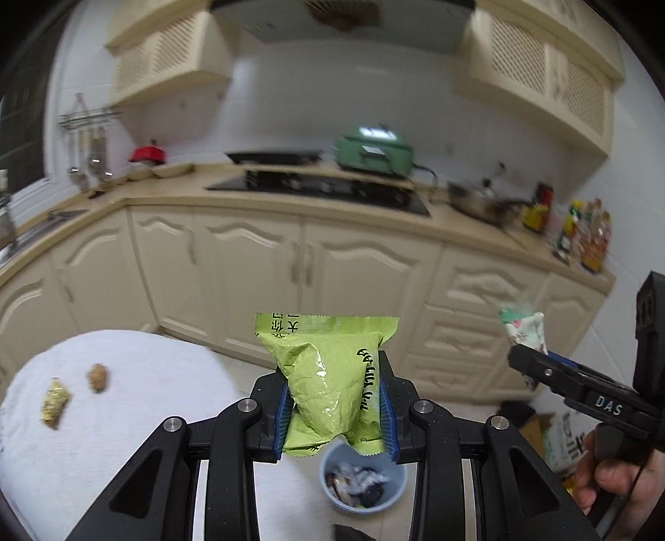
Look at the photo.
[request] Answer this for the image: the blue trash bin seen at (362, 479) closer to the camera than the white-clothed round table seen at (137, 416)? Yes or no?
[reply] no
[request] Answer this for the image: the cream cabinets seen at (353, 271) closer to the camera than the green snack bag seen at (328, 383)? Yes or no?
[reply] no
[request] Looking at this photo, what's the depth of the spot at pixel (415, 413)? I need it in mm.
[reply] 69 mm
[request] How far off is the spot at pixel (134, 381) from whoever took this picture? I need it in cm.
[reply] 20.8 cm
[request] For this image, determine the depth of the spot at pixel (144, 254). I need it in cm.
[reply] 96.9 cm
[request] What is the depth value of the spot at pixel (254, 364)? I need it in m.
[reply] 1.111 m
